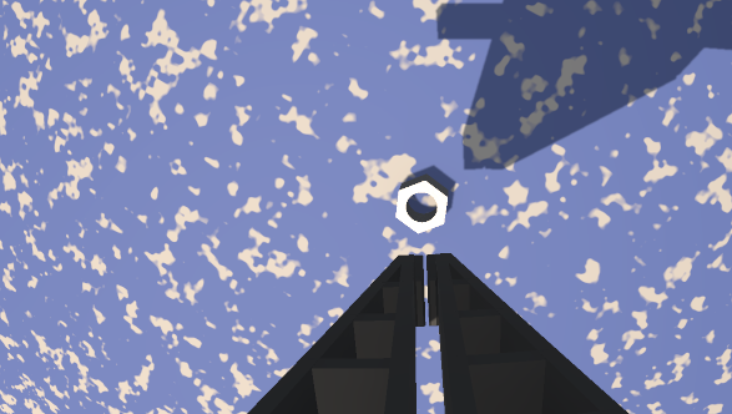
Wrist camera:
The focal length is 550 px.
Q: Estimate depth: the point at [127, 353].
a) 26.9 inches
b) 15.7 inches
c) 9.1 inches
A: c
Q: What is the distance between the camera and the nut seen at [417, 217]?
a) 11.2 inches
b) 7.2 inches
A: b
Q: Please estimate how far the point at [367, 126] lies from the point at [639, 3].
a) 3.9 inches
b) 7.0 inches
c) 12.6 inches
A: a
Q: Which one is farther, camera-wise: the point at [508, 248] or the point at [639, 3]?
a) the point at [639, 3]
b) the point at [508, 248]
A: b
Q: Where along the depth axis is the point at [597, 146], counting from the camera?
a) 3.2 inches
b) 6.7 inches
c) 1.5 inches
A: b
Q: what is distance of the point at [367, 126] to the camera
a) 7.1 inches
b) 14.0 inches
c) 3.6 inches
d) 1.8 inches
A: a
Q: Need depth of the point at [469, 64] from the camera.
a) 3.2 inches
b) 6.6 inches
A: b
